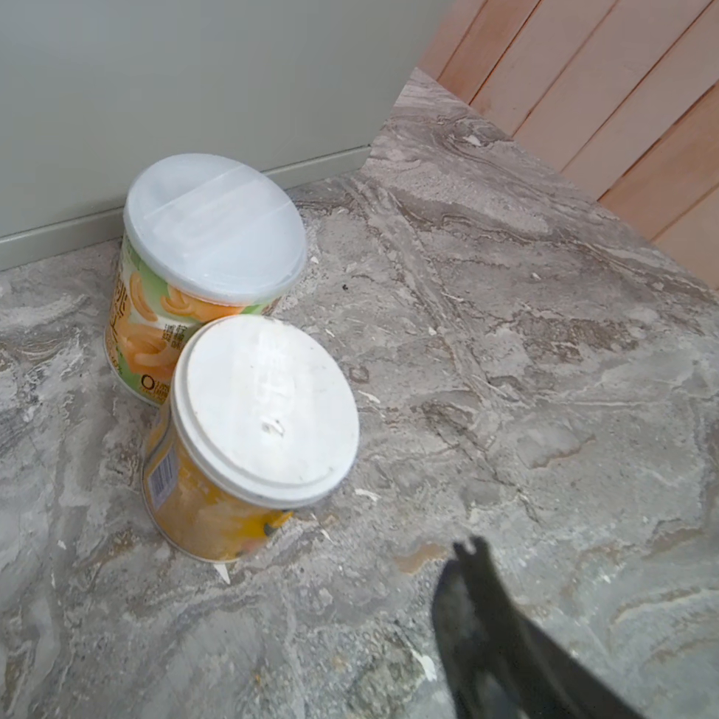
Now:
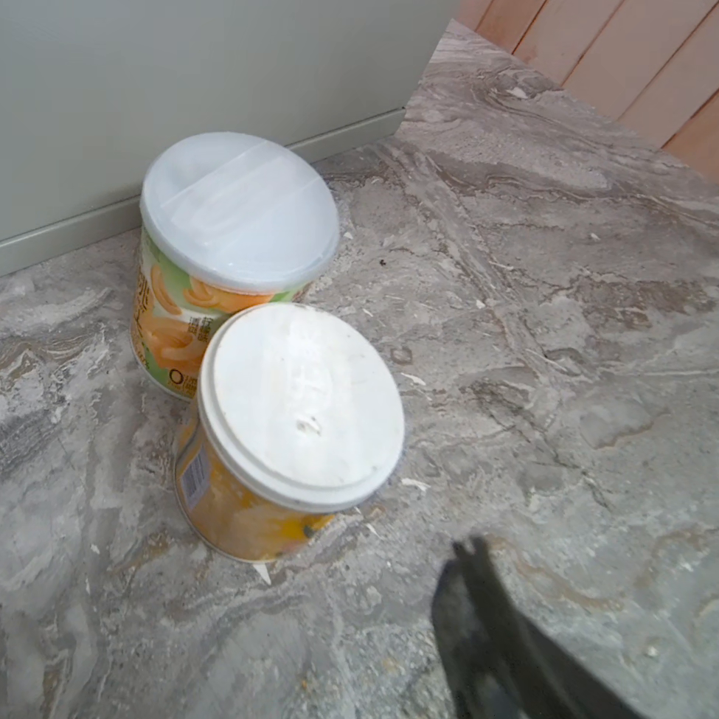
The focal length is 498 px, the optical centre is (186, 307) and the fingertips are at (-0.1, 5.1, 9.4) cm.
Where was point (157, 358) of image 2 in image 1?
[130, 363]
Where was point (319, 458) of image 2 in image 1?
[281, 457]
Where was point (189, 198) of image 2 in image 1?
[170, 212]
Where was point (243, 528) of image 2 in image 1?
[207, 525]
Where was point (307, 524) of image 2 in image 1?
[268, 522]
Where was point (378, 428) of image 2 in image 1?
[336, 433]
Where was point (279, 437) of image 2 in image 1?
[245, 436]
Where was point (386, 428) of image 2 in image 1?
[343, 433]
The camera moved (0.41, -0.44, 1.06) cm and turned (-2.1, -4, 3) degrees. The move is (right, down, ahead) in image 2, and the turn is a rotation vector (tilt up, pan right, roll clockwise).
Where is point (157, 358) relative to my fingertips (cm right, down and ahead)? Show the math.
In image 1: (130, 363)
Lens distortion: small
With the camera's turn undone = (130, 363) rotated by (2.1, 4, -3) degrees = (168, 346)
Parallax in y = 346 − 358 = -12 px
Pixels from centre = 346 − 307 = 39 px
Depth = (focal length × move down − pixels from centre × move ahead) ÷ parallax = (498 × (-0.44) − 39 × 1.06) ÷ (-12) = (-219.12 − 41.34) ÷ (-12) = -260.46 ÷ (-12) = 21.7 cm
Right of the camera ≈ -1.3 cm
Down from the camera ≈ 2.0 cm
From the fingertips = (right, down, depth) − fingertips = (-1.3, 2.0, 21.7) − (-0.1, 5.1, 9.4) = (-1.2, -3.1, 12.3) cm
Would closing now pinch that exact spot? no
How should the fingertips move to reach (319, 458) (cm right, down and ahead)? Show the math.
In image 1: (281, 457)
Lens distortion: small
With the camera's turn undone = (281, 457) rotated by (2.1, 4, -3) degrees = (324, 433)
Parallax in y = 433 − 458 = -25 px
Pixels from centre = 433 − 307 = 126 px
Depth = (focal length × move down − pixels from centre × move ahead) ÷ parallax = (498 × (-0.44) − 126 × 1.06) ÷ (-25) = (-219.12 − 133.56) ÷ (-25) = -352.68 ÷ (-25) = 14.1 cm
Right of the camera ≈ 3.8 cm
Down from the camera ≈ 4.0 cm
From the fingertips = (right, down, depth) − fingertips = (3.8, 4.0, 14.1) − (-0.1, 5.1, 9.4) = (3.9, -1.1, 4.7) cm
Would closing now pinch that exact spot? no
